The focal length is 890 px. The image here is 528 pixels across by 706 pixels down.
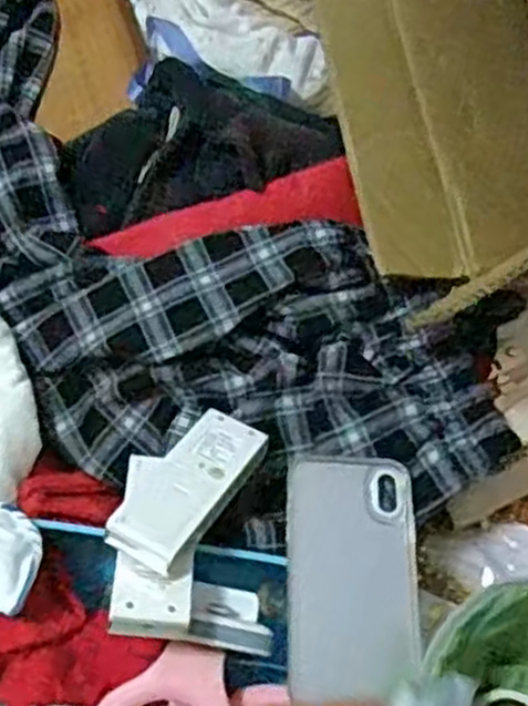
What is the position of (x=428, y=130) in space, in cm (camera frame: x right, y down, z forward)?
(12.3, -16.7, 67.2)

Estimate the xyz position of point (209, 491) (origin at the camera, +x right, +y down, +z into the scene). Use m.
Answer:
(-0.032, 0.082, 0.531)

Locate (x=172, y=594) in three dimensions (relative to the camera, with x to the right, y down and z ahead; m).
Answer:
(-0.051, 0.134, 0.497)

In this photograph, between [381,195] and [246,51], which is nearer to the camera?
[381,195]

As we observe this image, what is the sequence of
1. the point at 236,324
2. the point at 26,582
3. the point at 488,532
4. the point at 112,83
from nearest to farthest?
the point at 26,582 < the point at 236,324 < the point at 488,532 < the point at 112,83

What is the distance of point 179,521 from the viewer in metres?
0.52

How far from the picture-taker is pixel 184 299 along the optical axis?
1.982 feet

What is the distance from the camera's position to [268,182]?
64.1cm

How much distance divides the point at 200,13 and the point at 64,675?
0.51 m

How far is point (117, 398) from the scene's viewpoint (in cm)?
60.7

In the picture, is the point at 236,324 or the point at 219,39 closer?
the point at 236,324

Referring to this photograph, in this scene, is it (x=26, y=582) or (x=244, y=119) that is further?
(x=244, y=119)

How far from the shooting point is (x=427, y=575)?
0.65m

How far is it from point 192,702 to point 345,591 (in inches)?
4.42

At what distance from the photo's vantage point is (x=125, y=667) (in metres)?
0.54

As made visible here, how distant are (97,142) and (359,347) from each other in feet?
0.82

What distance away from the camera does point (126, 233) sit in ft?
2.09

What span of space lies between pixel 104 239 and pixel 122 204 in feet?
0.10

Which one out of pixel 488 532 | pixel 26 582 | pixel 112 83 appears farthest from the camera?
pixel 112 83

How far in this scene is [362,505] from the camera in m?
0.58

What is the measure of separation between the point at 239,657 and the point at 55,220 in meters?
0.33

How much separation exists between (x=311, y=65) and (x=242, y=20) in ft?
0.26

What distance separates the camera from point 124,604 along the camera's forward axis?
48.8cm
